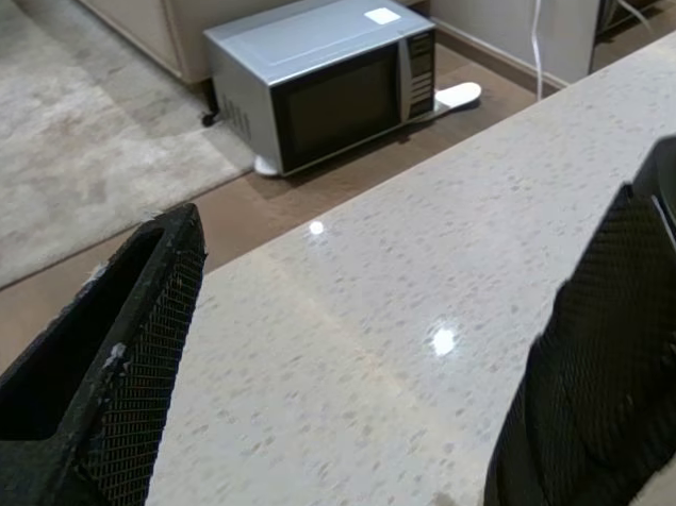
estimated depth of pixel (494, 78): 188 cm
pixel (418, 44) farther than pixel (167, 294) by: 152 cm
pixel (225, 241) depth estimate: 152 cm
pixel (6, 73) range from camera: 212 cm
pixel (533, 46) distance from lens: 179 cm
pixel (242, 182) depth estimate: 167 cm
